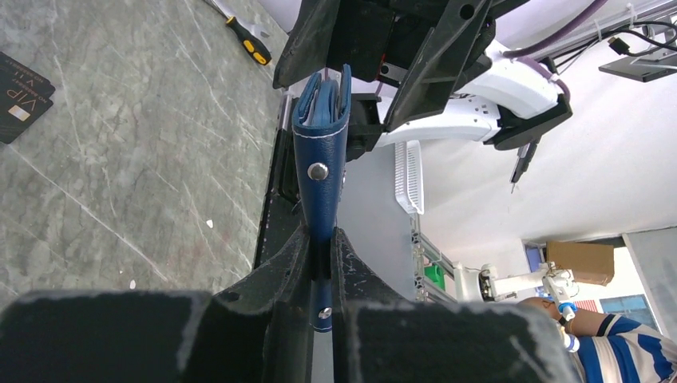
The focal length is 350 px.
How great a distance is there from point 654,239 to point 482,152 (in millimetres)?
1690

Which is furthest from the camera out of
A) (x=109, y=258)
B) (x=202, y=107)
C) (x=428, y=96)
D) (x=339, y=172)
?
(x=202, y=107)

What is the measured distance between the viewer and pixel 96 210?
29.9 centimetres

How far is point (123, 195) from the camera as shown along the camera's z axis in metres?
0.32

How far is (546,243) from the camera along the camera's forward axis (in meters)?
2.28

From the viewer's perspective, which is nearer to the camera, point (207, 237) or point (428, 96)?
point (428, 96)

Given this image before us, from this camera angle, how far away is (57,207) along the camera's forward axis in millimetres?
276

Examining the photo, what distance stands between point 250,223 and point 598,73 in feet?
3.60

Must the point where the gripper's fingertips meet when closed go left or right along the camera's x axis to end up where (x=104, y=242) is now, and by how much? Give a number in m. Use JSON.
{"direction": "left", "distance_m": 0.197}

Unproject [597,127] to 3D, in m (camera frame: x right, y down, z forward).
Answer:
(0.933, -0.238, 1.223)

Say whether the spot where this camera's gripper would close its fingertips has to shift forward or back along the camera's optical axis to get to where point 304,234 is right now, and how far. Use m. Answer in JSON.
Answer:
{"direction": "back", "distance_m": 0.022}

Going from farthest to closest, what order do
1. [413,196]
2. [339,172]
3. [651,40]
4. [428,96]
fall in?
[413,196], [651,40], [428,96], [339,172]

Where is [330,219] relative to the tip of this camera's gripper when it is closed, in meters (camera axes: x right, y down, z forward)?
(0.004, -0.008, -0.025)

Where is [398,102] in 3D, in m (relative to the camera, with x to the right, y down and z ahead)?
(0.031, -0.047, 0.177)

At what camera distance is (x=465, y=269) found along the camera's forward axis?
3.564 ft

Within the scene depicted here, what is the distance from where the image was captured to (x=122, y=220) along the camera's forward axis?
12.40 inches

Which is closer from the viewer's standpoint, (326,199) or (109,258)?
(326,199)

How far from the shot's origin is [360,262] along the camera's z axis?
101 mm

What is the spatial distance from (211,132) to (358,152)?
0.20 metres

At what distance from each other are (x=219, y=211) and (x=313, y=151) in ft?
1.09

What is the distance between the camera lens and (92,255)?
0.942 feet

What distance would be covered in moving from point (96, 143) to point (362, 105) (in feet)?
1.05

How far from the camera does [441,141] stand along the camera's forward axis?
1.28 meters

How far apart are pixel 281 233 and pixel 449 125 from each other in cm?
29.0

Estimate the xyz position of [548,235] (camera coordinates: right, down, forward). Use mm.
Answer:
(1361, 273, 2212)

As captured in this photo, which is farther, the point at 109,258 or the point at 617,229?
the point at 617,229

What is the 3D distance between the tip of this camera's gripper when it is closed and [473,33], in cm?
15.5
